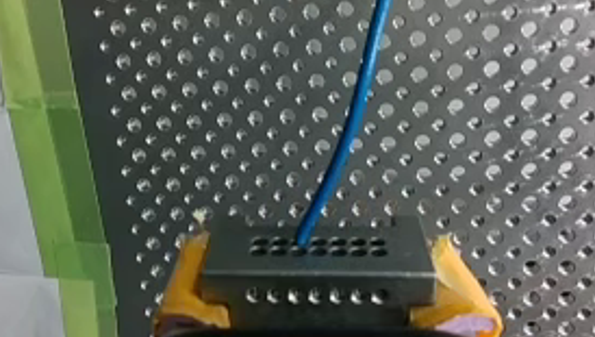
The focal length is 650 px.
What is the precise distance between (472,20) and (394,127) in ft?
0.24

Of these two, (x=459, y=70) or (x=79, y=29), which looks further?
(x=79, y=29)

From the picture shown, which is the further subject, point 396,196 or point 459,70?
point 396,196

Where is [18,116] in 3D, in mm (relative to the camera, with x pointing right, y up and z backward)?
(-182, 34, -431)

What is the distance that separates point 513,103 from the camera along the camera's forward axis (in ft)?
1.21

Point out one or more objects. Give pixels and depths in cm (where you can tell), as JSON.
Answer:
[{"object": "table", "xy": [550, 157], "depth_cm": 37.4}, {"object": "connector", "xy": [318, 255]}, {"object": "cable", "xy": [357, 92]}]

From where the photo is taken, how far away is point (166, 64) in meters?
0.40

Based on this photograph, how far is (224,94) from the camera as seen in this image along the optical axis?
1.314 feet

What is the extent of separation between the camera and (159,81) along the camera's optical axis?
0.41 metres

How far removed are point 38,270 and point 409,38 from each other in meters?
0.30

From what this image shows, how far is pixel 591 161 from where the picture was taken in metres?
0.37

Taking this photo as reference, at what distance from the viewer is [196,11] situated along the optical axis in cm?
39.0

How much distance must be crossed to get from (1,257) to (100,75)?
0.16m

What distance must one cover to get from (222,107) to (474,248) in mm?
177

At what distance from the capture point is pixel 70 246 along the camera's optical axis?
1.479ft

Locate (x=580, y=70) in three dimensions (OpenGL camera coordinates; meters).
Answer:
(0.156, 0.054, -0.357)

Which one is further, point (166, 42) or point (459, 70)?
point (166, 42)

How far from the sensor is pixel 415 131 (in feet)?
1.26
